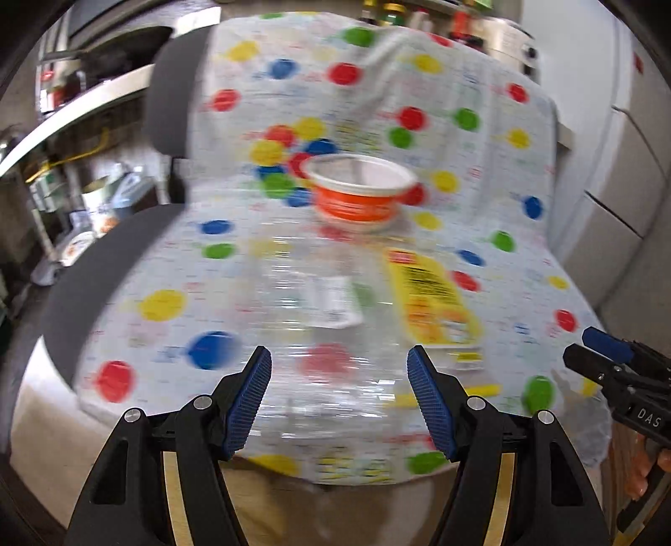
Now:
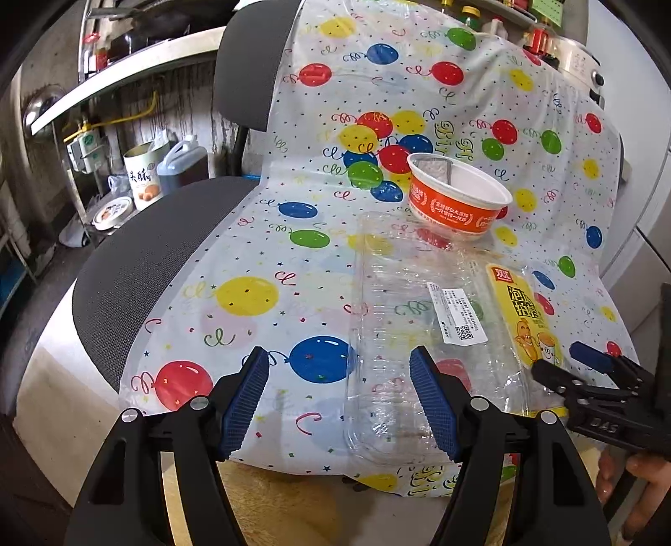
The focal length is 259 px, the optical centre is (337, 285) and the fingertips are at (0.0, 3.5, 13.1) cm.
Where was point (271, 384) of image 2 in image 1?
[174, 372]
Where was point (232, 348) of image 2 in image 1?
[149, 347]
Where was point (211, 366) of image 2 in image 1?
[133, 362]
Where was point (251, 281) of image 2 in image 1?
[167, 293]
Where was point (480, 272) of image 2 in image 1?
[375, 258]
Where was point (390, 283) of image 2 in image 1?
[278, 280]
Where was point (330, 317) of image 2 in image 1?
[225, 315]
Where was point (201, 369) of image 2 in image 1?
[125, 366]
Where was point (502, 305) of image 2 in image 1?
[394, 287]
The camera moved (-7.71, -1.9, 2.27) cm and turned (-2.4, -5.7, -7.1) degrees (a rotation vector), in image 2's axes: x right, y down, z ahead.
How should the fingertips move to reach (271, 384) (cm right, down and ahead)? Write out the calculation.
Match in image 1: (174, 372)
Lens distortion: too large to triangulate
Depth by eye ~ 16.1 cm
Right of the camera ~ -4.5 cm
Down from the camera ~ 6.6 cm
From the fingertips = (right, down, depth) - fingertips = (-4.5, 6.6, 16.1) - (0.0, 3.5, 13.1) = (-4.5, 3.1, 3.0) cm
Between the fingers? no
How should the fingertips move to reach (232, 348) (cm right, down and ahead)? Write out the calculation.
Match in image 1: (149, 347)
Lens distortion: too large to triangulate
Depth by eye ~ 17.5 cm
Right of the camera ~ -7.8 cm
Down from the camera ~ 4.6 cm
From the fingertips = (right, down, depth) - fingertips = (-7.8, 4.6, 17.5) - (0.0, 3.5, 13.1) = (-7.8, 1.1, 4.4) cm
Between the fingers? no
